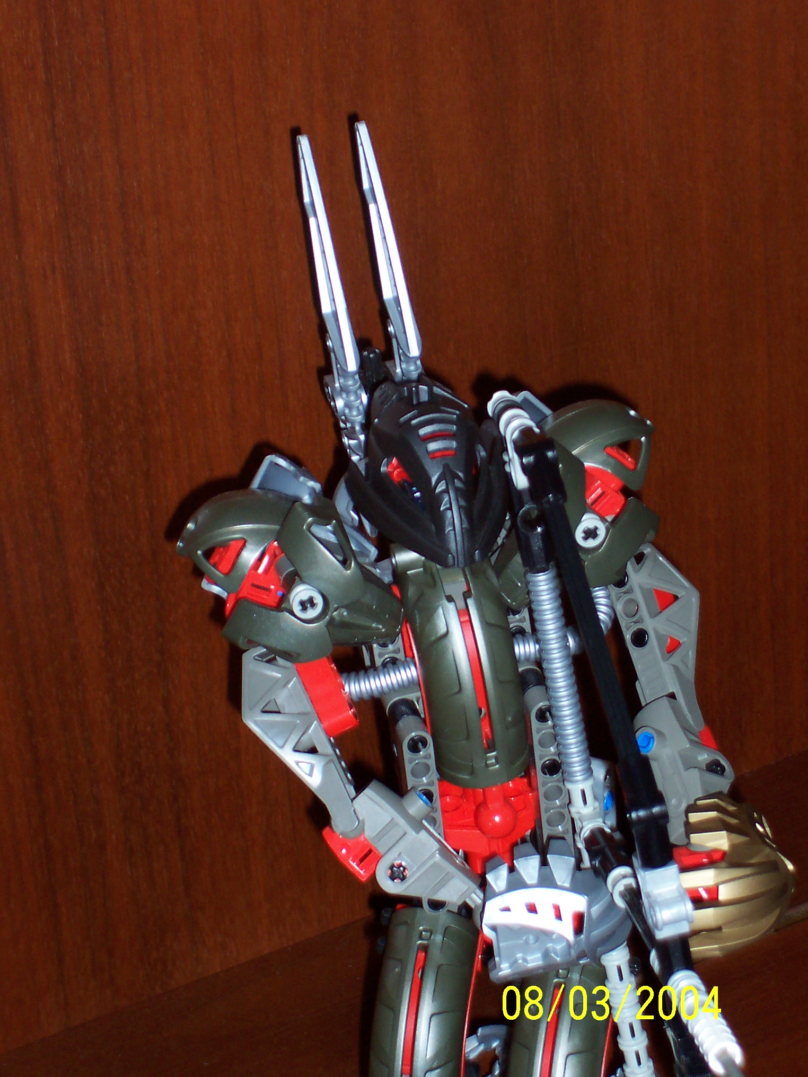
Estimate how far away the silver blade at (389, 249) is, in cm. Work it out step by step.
Edges: (365, 122), (412, 379)
True span ≈ 6.0 cm
Span in the image = sqrt((412 - 365)^2 + (379 - 122)^2) = 261 px
Focal length ≈ 3470 px
Depth = focal length * true span / span in the image = 3470 * 6.0 / 261 = 79.8 cm
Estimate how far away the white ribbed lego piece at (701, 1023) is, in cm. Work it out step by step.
Edges: (676, 971), (737, 1076)
True span ≈ 2.7 cm
Span in the image = sqrt((737 - 676)^2 + (1076 - 971)^2) = 121 px
Depth = focal length * true span / span in the image = 3470 * 2.7 / 121 = 77.4 cm
